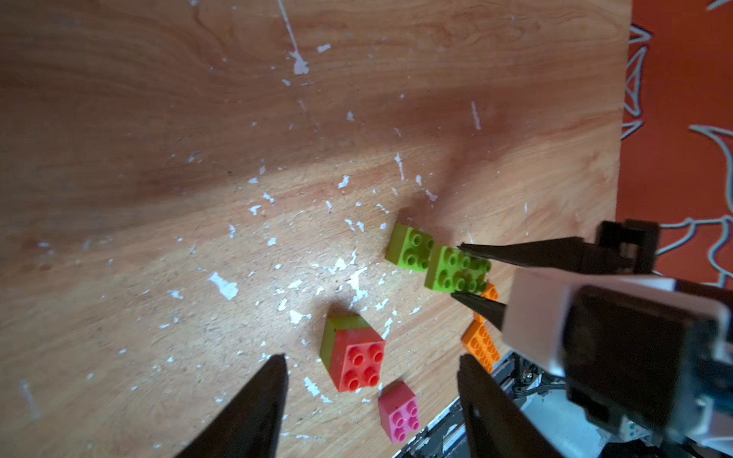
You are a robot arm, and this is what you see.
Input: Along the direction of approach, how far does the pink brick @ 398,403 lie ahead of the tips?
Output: Approx. 7.9 centimetres.
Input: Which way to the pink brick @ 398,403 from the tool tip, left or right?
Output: Right, as far as I can tell.
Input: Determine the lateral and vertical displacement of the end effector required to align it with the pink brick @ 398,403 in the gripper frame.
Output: It's 2.6 centimetres to the right and 16.0 centimetres down.
